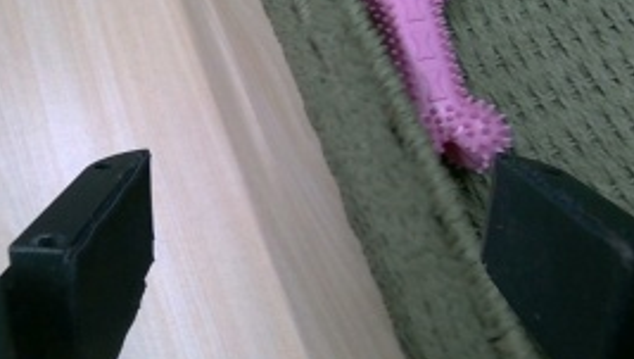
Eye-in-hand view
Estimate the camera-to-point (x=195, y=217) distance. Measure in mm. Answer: About 250 millimetres.
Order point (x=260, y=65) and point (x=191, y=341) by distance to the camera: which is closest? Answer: Point (x=191, y=341) is nearer.
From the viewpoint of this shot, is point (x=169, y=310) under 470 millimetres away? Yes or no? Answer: yes
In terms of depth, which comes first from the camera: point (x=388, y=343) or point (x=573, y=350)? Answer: Point (x=573, y=350) is in front.
